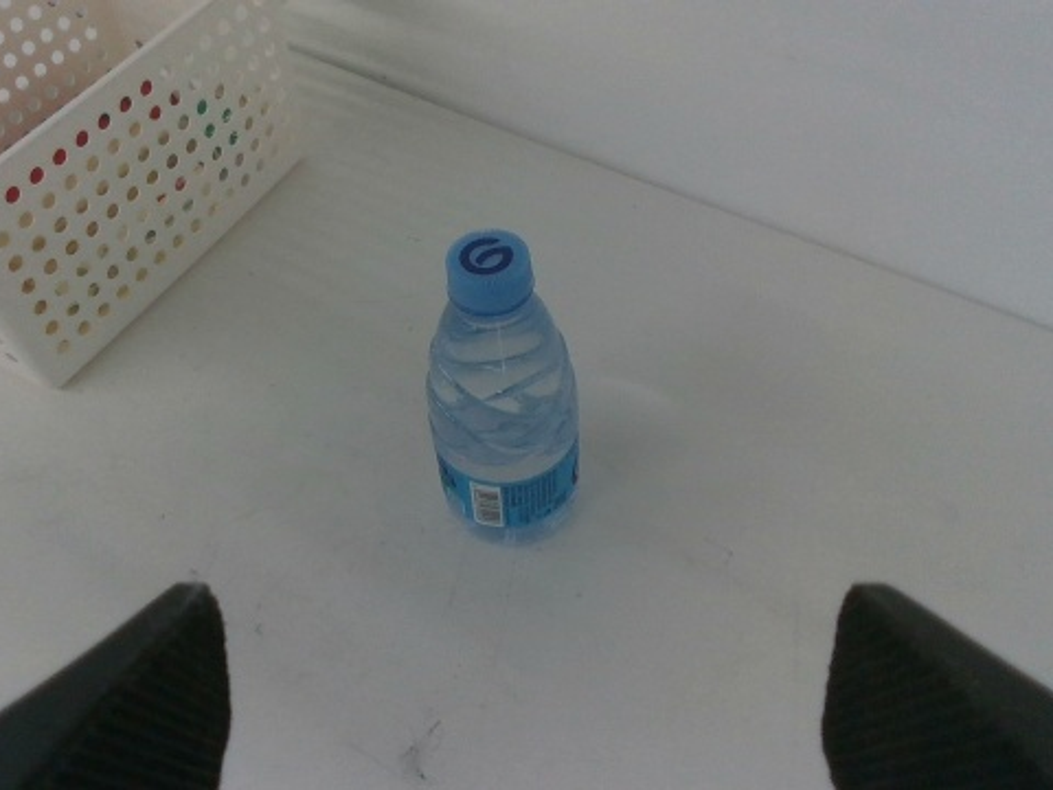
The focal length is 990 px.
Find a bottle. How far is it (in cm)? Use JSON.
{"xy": [501, 382], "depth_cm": 38.2}
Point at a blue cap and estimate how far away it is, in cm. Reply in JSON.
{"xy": [485, 262], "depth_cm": 35.2}
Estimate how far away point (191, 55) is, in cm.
53.2
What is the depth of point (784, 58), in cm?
51.8
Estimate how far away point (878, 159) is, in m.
0.53
